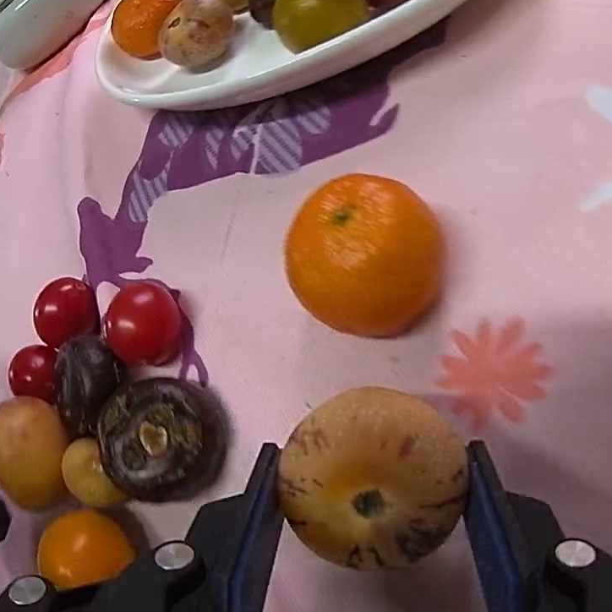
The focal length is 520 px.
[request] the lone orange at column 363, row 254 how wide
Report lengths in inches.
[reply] About 1.8 in.
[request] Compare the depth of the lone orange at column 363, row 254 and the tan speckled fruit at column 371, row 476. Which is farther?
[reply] The lone orange.
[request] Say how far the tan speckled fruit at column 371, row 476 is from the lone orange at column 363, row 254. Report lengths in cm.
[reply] About 5.9 cm.
